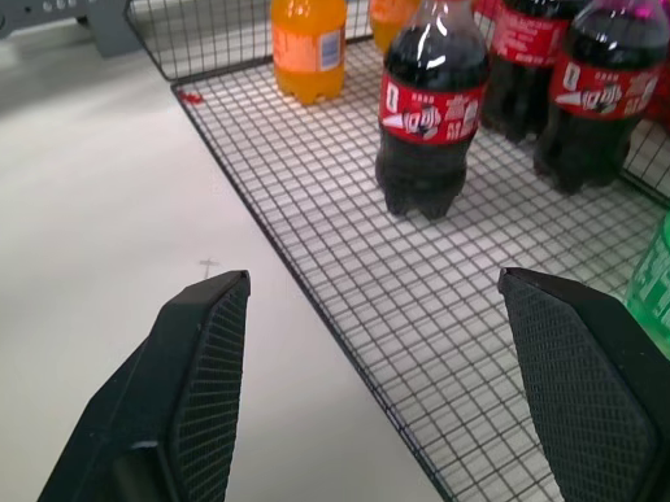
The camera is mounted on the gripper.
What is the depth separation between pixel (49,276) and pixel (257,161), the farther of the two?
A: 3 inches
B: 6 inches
A
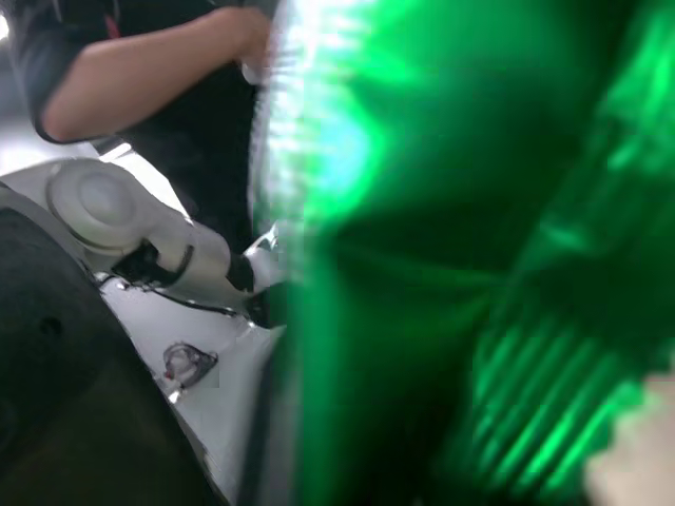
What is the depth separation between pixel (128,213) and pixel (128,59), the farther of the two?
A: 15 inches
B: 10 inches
B
